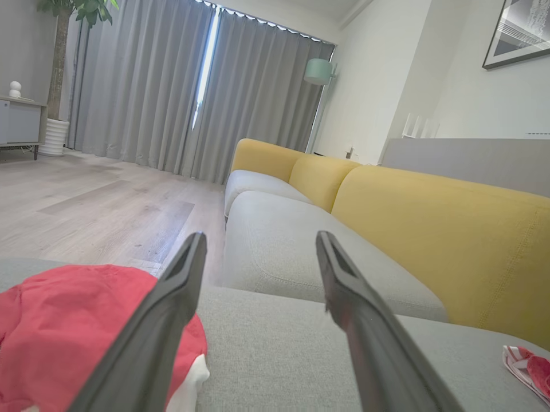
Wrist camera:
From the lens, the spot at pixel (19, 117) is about 199.0 cm away.
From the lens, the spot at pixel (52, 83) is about 253.7 cm away.
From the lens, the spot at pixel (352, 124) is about 252.2 cm away.
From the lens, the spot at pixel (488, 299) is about 71.3 cm away.
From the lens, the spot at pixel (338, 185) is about 178.6 cm away.
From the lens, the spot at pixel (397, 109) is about 190.4 cm away.
